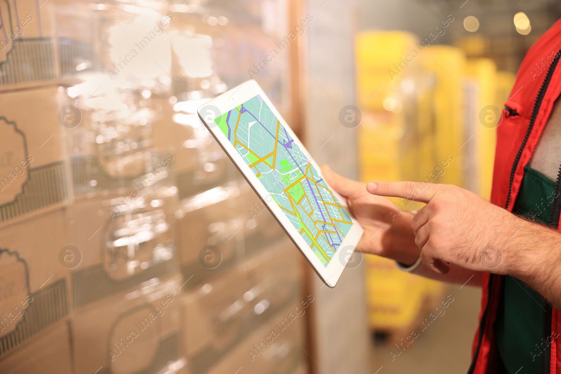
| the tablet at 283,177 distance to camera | 56.8 cm |
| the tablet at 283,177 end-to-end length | 22.0 cm |
